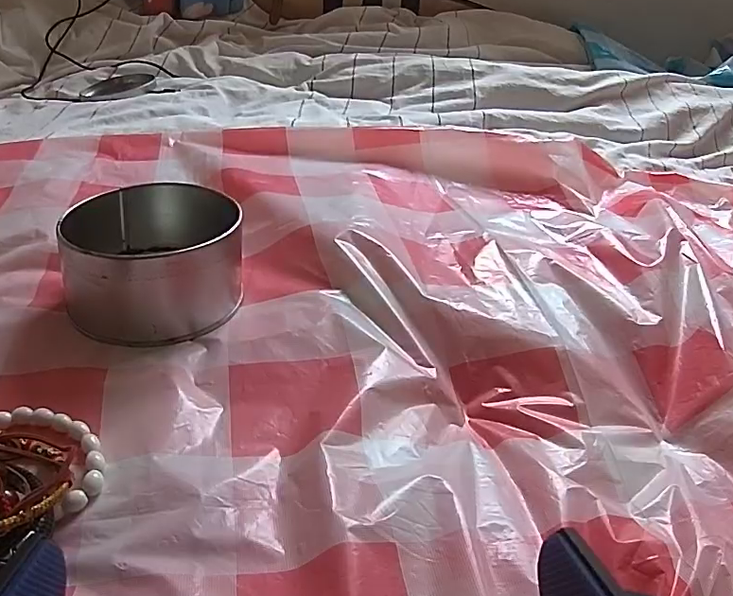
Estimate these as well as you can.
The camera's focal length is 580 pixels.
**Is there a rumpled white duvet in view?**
Yes.

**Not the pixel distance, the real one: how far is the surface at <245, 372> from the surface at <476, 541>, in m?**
0.093 m.

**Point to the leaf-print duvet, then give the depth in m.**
This photo doesn't show any leaf-print duvet.

